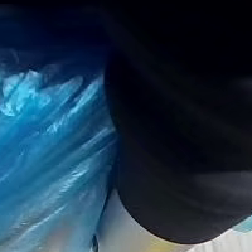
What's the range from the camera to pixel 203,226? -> About 79 millimetres.
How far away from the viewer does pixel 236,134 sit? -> 62 millimetres from the camera.
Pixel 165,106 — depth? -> Its depth is about 67 millimetres.
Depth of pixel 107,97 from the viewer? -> Roughly 79 millimetres.
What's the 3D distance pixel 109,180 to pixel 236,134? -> Looks like 39 millimetres.
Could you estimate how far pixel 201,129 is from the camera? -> It's roughly 65 millimetres from the lens.
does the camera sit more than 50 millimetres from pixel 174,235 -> Yes
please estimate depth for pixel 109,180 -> 92 millimetres from the camera.
